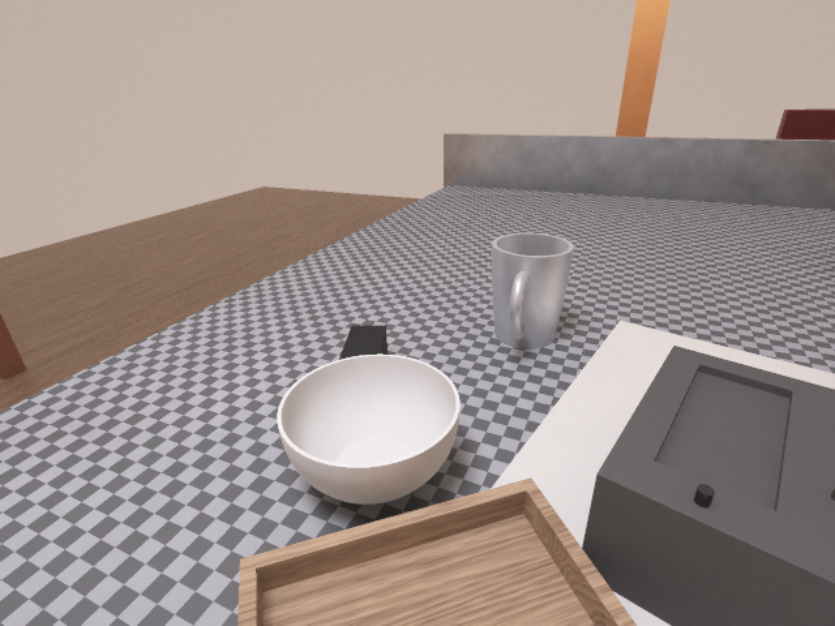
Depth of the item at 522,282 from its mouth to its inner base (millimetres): 86
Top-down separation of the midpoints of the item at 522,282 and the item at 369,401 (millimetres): 219
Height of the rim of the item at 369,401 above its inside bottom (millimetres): 51
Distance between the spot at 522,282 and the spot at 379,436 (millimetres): 165
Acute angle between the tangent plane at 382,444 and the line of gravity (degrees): 89
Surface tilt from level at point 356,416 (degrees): 49
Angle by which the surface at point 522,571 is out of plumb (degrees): 90
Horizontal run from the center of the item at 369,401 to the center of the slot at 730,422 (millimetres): 189
